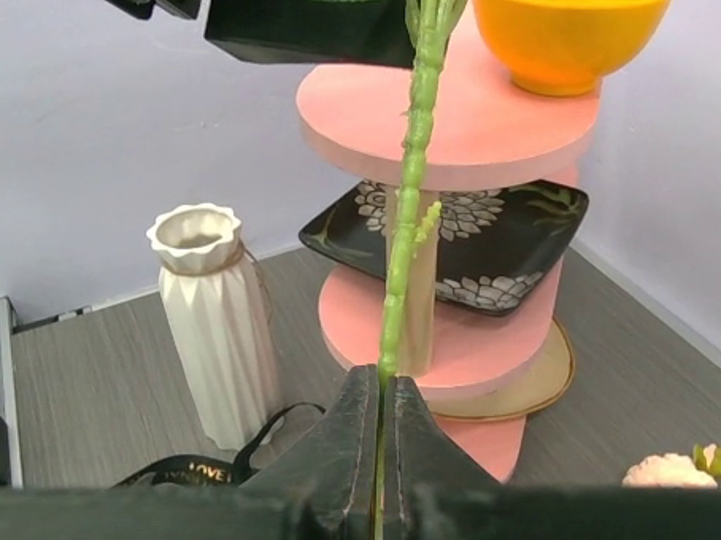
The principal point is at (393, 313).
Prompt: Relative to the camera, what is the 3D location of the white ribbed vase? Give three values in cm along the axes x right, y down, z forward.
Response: -14.8, 1.4, 50.1

